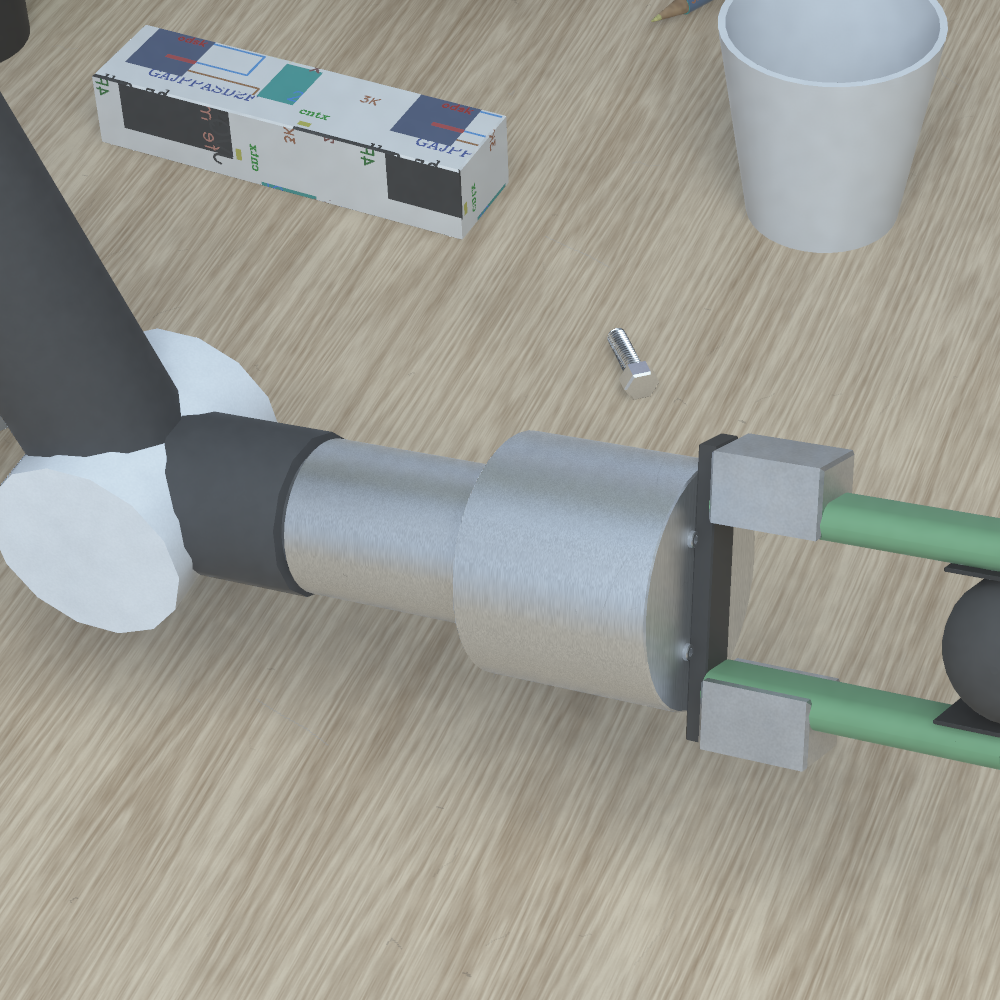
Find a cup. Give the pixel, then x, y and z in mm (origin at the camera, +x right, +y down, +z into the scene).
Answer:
(822, 134), at (126, -143, 1083)

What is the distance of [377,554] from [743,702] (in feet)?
0.391

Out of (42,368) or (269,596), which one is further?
(269,596)

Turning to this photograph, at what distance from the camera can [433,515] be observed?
81.9 cm

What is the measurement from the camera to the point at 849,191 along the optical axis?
1.107 metres

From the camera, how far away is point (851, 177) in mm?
1101

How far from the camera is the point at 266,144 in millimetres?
1163

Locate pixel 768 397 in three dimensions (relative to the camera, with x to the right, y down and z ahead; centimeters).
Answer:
(10.3, -3.9, 106.7)

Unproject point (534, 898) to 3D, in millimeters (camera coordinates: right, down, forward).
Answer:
(11, 127, 888)

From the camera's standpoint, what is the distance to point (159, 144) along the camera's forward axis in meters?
1.192

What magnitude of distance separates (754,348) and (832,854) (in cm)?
25.9

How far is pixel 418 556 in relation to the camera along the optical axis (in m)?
0.820

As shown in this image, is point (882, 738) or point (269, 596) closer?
point (882, 738)

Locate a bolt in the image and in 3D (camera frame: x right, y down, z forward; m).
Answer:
(632, 366), at (0.051, -0.051, 1.064)

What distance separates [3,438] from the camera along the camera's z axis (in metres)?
1.064

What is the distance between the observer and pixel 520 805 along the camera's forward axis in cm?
91.7

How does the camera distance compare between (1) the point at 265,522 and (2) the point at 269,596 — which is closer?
(1) the point at 265,522

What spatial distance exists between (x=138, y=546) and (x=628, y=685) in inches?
6.65

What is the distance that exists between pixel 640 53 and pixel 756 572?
33.9cm
